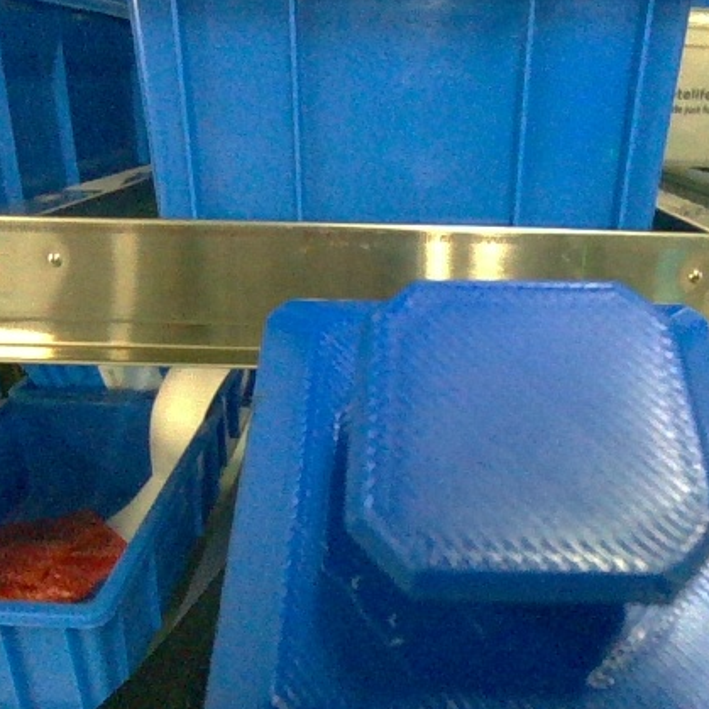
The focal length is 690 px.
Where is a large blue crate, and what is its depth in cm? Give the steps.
Position in the image: (434, 90)
Edges: (143, 82), (672, 95)
Apparent size = √((672 − 143)² + (95 − 82)²) = 529 px
Real size ≈ 31.3 cm
Depth = focal length × real size ÷ apparent size = 690 × 31.3 ÷ 529 = 40.8 cm
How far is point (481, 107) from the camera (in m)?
0.41
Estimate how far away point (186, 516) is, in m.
0.95
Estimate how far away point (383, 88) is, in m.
0.40
